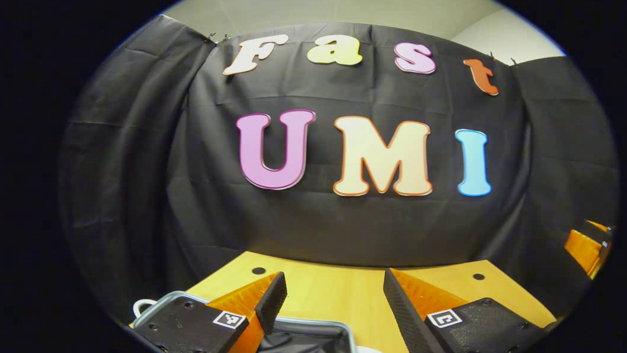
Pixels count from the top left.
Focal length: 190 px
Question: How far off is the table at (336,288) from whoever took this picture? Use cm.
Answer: 49.2 cm

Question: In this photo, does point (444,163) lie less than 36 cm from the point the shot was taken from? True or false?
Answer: false

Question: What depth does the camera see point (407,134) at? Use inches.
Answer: 22.4 in

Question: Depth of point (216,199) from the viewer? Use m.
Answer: 0.736 m

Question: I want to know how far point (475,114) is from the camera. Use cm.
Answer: 51.4 cm

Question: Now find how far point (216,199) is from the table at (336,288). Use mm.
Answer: 614 mm

